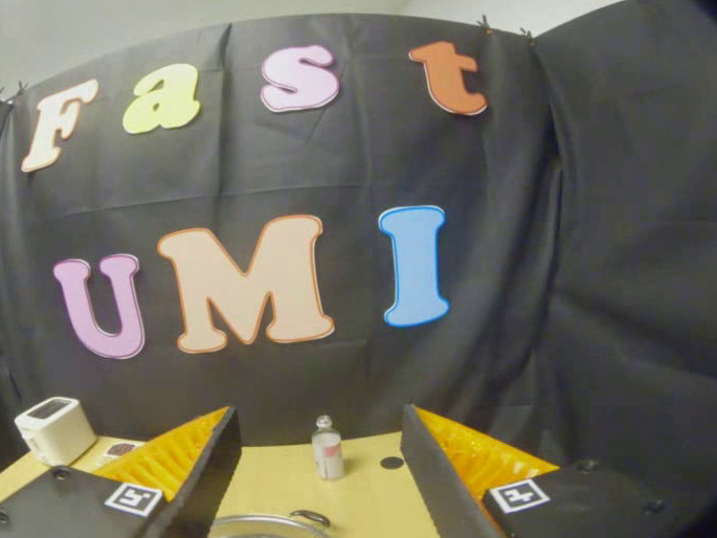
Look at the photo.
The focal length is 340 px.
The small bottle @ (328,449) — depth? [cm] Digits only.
63.1

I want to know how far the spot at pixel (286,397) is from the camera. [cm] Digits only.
82.0

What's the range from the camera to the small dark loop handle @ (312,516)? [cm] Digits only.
48.4

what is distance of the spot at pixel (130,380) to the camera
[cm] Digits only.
73.2

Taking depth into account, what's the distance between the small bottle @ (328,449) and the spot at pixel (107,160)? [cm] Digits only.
102.8

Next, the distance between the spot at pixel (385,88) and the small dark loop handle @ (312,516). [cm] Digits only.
120.1

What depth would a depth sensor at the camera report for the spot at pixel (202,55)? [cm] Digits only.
73.8

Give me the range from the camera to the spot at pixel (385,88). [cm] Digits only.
82.9

